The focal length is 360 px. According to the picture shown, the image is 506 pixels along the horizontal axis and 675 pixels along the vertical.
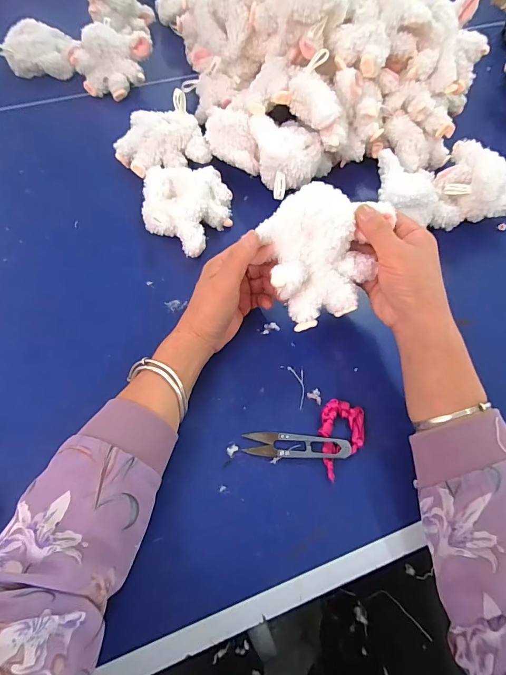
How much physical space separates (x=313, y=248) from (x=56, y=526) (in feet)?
0.992

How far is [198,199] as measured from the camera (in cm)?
45.7

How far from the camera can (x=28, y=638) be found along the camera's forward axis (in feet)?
0.713

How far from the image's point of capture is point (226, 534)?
1.079 feet

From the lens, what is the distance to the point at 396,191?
0.442 m

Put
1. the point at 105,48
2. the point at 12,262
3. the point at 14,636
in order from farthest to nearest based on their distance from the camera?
1. the point at 105,48
2. the point at 12,262
3. the point at 14,636

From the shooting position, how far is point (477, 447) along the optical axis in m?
0.292

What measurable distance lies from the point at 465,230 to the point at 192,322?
387mm

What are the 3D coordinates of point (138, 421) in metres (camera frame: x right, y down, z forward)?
(-0.097, 0.072, 0.311)

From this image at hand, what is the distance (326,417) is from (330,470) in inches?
1.96

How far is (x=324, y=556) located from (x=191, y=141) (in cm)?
52.0

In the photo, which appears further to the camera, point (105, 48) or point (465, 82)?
point (105, 48)

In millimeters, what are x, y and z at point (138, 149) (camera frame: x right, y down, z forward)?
(-159, -261, 506)

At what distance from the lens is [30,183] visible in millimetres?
510

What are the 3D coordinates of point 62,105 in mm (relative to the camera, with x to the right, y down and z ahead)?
(-303, -370, 581)

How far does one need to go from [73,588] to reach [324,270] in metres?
0.313

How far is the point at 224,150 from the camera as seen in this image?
0.495 m

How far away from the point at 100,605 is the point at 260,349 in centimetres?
25.8

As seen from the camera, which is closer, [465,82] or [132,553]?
[132,553]

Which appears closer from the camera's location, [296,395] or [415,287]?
[415,287]

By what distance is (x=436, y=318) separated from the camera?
1.029ft

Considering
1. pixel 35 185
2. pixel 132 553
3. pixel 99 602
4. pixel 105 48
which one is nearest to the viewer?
pixel 99 602

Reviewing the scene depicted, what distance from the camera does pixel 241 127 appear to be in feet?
1.565
